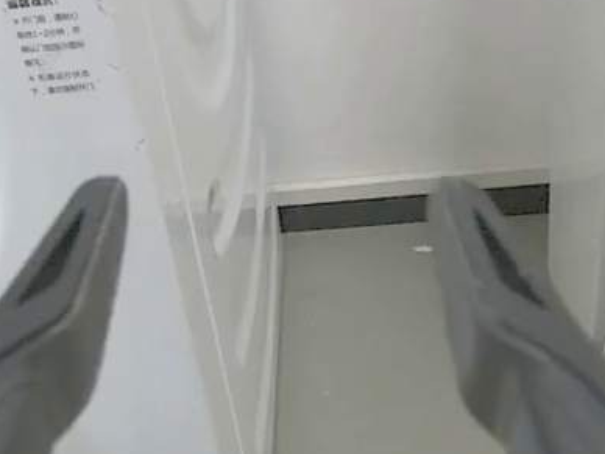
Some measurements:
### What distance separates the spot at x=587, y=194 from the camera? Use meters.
Roughly 0.655 m from the viewpoint.

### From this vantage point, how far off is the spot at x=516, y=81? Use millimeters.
Its depth is about 882 mm.

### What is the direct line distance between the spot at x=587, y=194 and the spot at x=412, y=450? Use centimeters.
~27.6 cm

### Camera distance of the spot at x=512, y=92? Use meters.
Close to 0.892 m.

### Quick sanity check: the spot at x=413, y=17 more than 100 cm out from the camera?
No

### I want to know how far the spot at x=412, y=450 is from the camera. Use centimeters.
About 72.4 cm.

